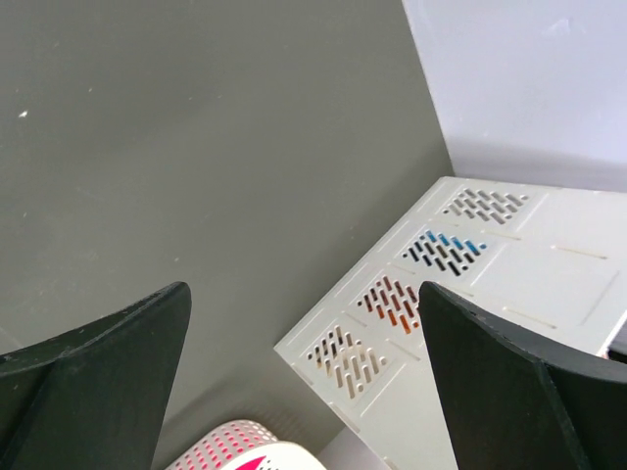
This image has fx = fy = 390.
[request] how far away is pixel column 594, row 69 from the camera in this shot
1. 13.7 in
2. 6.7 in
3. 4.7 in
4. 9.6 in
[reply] 1.
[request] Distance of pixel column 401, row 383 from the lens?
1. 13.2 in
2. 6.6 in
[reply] 1.
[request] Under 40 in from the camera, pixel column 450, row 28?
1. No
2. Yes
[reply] 2.
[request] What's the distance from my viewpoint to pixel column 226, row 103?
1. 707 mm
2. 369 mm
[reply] 2.
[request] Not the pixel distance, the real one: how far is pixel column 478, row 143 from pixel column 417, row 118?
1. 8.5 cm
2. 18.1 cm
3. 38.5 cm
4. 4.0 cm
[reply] 1.
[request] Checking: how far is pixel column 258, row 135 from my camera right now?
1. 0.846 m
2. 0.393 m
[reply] 2.
